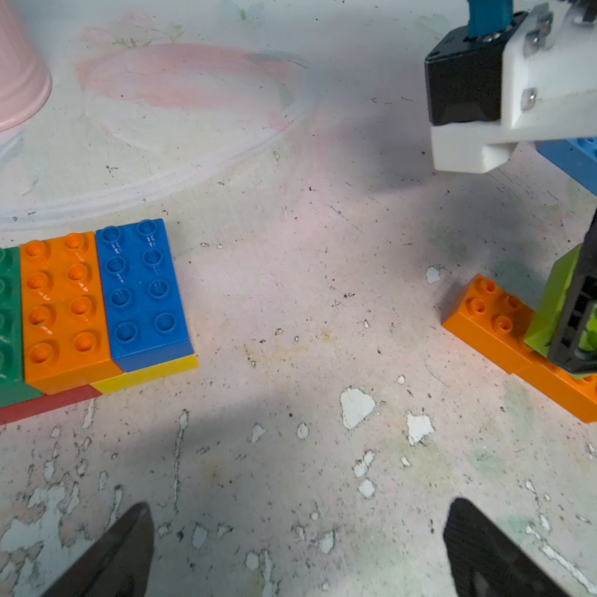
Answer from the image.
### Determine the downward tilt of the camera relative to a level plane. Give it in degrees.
63

